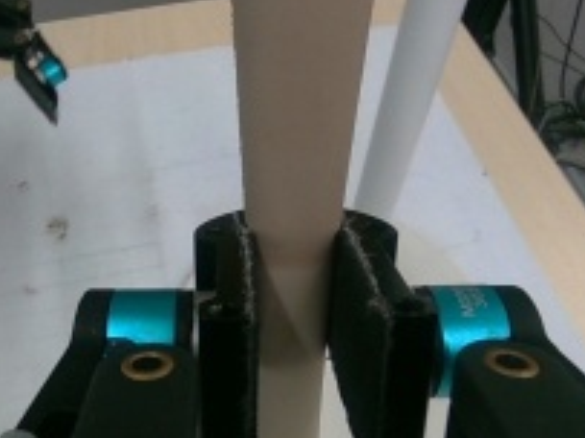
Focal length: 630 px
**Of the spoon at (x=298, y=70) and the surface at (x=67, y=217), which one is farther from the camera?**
the surface at (x=67, y=217)

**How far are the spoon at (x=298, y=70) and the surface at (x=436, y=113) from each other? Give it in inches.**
19.8 inches

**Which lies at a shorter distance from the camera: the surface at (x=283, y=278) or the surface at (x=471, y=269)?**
the surface at (x=283, y=278)

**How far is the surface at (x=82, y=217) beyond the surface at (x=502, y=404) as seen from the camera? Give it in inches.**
15.7 inches

